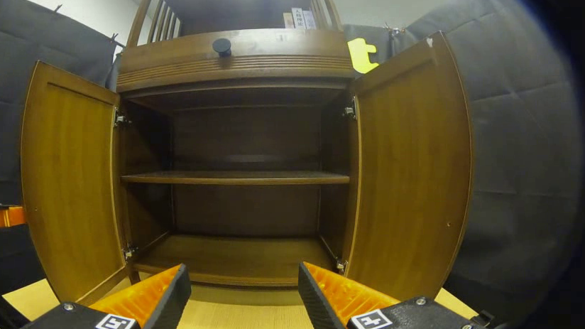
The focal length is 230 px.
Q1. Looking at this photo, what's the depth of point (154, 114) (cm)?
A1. Roughly 57.9 centimeters

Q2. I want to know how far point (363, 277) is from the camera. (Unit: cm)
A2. Roughly 39.5 centimeters

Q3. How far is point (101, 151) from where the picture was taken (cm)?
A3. Roughly 34.1 centimeters

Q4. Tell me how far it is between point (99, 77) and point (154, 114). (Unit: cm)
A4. Roughly 87.7 centimeters

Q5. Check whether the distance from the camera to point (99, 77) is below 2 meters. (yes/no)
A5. Yes

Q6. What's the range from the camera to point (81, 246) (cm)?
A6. Roughly 25.5 centimeters

